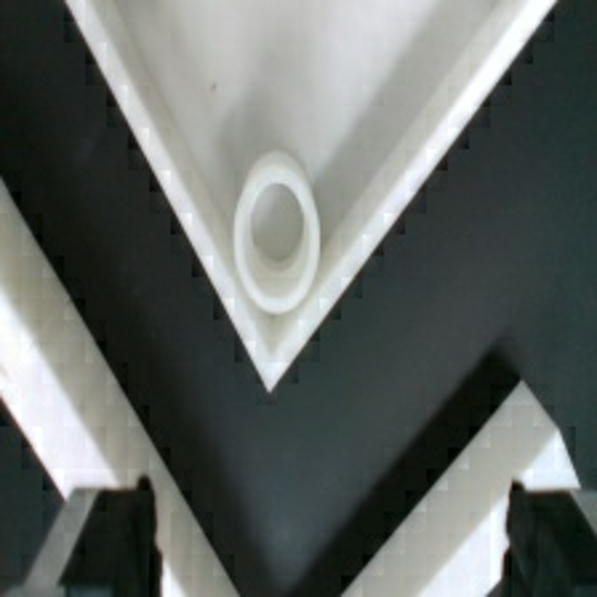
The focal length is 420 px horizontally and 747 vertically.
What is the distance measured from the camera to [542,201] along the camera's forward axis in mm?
192

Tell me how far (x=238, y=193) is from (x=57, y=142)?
7.6 centimetres

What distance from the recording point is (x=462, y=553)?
7.27 inches

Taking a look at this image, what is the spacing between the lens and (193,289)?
192 mm

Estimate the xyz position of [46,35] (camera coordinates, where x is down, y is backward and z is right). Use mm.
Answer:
(-59, -172, -104)

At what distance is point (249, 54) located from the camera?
0.579ft

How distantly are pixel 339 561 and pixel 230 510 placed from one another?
5.9cm

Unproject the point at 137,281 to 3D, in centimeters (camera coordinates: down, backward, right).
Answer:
(-0.3, -19.0, -7.5)

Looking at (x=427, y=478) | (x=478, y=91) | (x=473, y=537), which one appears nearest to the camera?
(x=478, y=91)

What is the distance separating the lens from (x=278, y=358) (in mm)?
168

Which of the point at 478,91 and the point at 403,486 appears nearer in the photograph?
the point at 478,91

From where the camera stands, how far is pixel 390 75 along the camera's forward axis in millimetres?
181

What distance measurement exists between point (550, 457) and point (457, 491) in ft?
0.130

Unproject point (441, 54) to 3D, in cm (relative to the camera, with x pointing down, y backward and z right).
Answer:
(-5.7, -18.0, 5.9)

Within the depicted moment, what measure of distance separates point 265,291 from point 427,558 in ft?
0.332

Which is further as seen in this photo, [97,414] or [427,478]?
[427,478]

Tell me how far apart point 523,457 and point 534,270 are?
0.049 metres

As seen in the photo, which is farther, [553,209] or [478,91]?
[553,209]

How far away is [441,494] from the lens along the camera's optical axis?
0.201 meters

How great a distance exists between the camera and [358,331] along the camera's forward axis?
0.199 meters

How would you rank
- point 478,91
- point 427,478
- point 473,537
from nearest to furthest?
point 478,91 < point 473,537 < point 427,478

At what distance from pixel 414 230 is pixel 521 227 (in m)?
0.049

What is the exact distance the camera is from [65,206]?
18.3 centimetres
